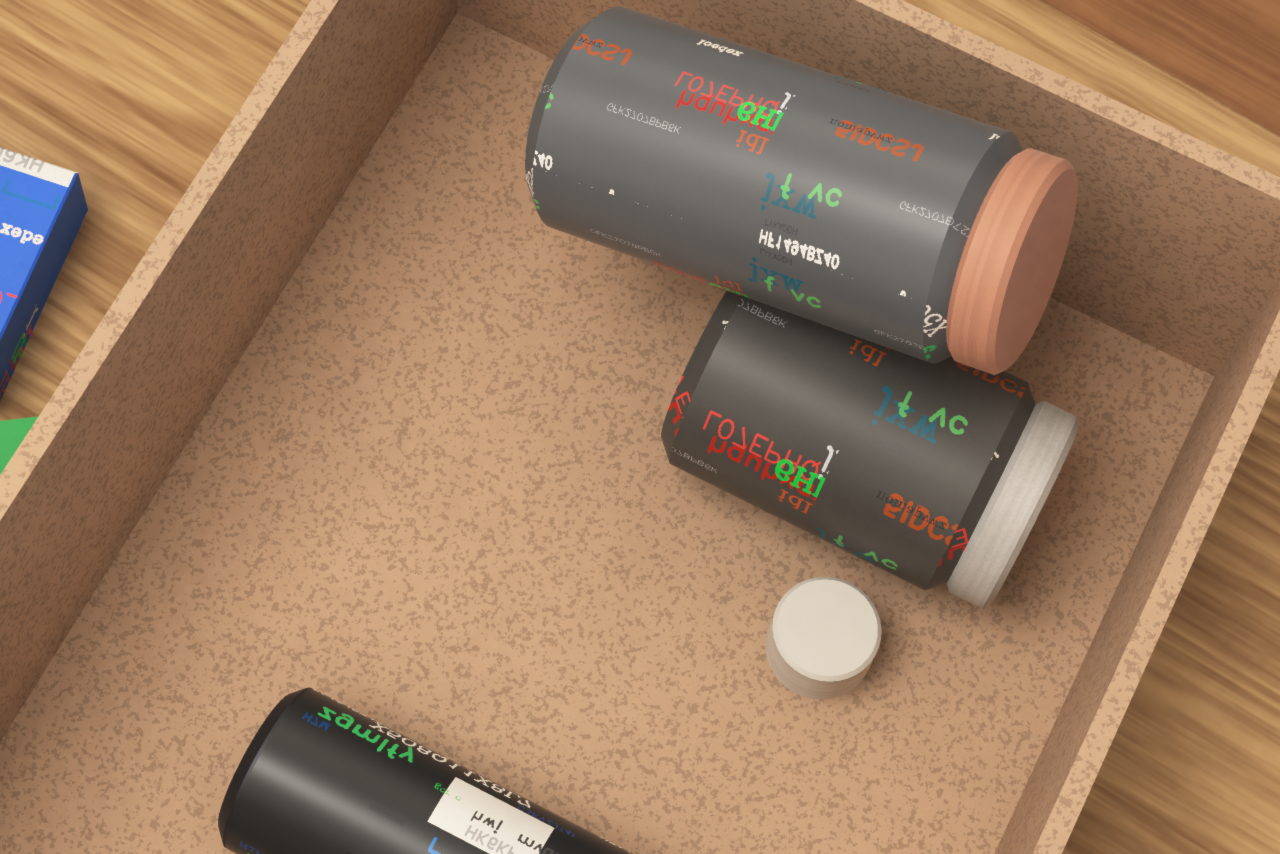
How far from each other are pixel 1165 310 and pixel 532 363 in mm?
207

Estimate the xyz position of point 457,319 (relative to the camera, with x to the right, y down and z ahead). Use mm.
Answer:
(-60, -35, 880)

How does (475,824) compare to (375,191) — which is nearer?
(475,824)

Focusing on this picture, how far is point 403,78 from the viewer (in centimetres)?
89.7

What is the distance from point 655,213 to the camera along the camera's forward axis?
777 mm

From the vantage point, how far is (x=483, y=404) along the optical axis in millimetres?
869

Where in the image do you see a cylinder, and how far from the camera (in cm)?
(823, 638), 82.4 cm

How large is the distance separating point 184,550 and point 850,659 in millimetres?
212

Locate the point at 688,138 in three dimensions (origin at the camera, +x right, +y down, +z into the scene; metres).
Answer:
(0.014, -0.083, 0.768)

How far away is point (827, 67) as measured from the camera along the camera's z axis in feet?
2.756

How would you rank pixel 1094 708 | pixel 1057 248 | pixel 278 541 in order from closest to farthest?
pixel 1094 708
pixel 1057 248
pixel 278 541

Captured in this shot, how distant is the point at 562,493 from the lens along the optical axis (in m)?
0.860

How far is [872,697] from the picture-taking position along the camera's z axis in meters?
0.841

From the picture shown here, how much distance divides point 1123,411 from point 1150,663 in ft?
0.282

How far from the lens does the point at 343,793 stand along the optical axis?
764 mm

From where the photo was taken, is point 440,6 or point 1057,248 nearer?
point 1057,248

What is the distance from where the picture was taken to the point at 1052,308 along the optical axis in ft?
2.942

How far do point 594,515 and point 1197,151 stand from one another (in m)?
0.221
